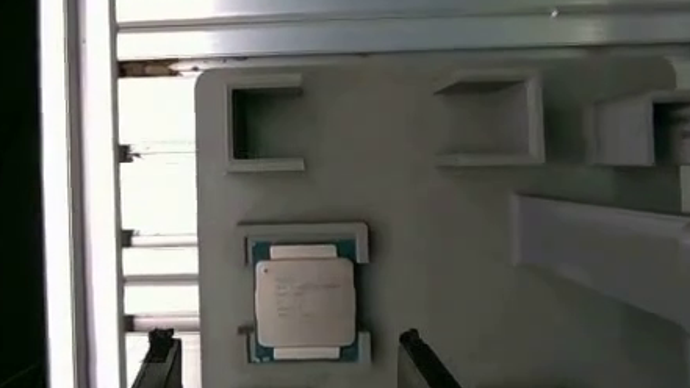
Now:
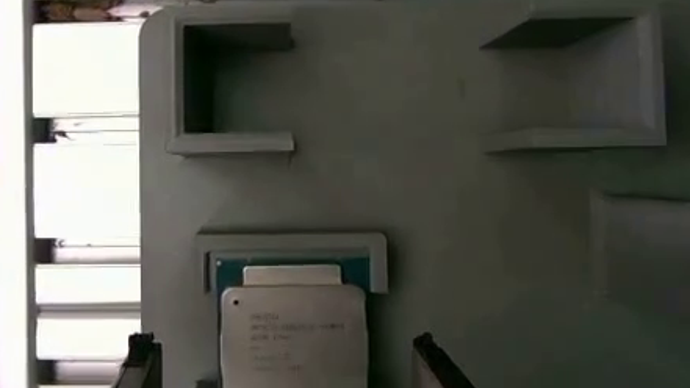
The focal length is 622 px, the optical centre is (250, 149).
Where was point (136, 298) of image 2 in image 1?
[195, 270]
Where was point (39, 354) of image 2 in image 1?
[126, 311]
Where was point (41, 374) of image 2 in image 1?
[127, 326]
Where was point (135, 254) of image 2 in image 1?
[192, 239]
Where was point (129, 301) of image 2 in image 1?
[189, 272]
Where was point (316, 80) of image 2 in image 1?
[318, 117]
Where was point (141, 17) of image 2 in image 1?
[193, 71]
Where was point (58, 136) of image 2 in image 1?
[134, 157]
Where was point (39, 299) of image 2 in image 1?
[125, 272]
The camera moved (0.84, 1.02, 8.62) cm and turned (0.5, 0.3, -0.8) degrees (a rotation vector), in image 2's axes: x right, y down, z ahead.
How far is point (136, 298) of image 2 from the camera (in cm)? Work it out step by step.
In image 1: (195, 270)
Lens distortion: small
Corrected for the turn = (195, 270) rotated by (-0.5, -0.3, 0.8) degrees = (190, 275)
Parallax in x = 190 − 136 = 54 px
Pixels from centre = 190 − 250 = -60 px
Depth = (focal length × move right − pixels from centre × move ahead) ÷ parallax = (622 × 0.84 − (-60) × 8.62) ÷ 54 = (522.48 − (-517.2)) ÷ 54 = 1039.68 ÷ 54 = 19.3 cm
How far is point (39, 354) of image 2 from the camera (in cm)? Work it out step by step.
In image 1: (126, 311)
Lens distortion: small
Corrected for the turn = (126, 311) rotated by (-0.5, -0.3, 0.8) degrees = (120, 315)
Parallax in x = 120 − 39 = 81 px
Pixels from centre = 120 − 250 = -130 px
Depth = (focal length × move right − pixels from centre × move ahead) ÷ parallax = (622 × 0.84 − (-130) × 8.62) ÷ 81 = (522.48 − (-1120.6)) ÷ 81 = 1643.08 ÷ 81 = 20.3 cm
